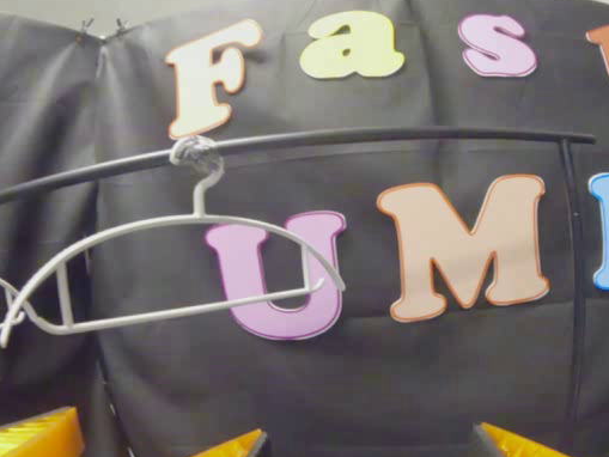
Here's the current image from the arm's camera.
[request] How far does the camera sit from point (541, 229)? (in mm)
[reply] 680 millimetres.
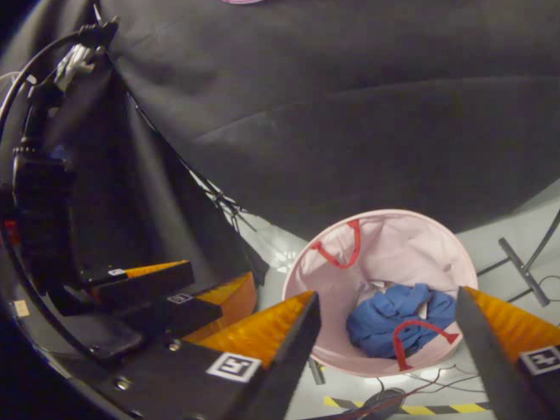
[request] How far does the camera sit from point (247, 344)? (in mm)
[reply] 106 millimetres.
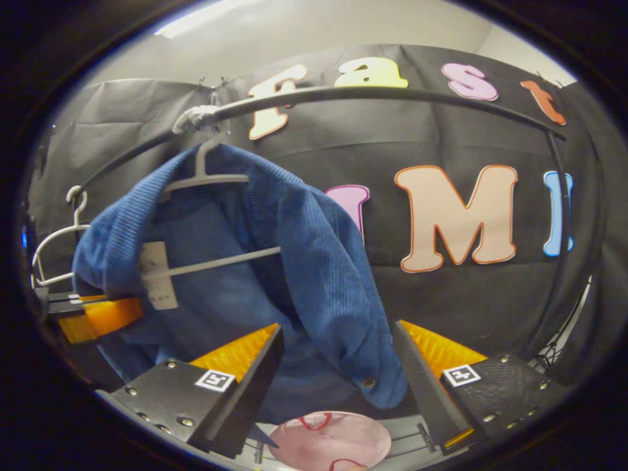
[request] How far does the camera sit from point (481, 352)? (in mm)
[reply] 411 millimetres.
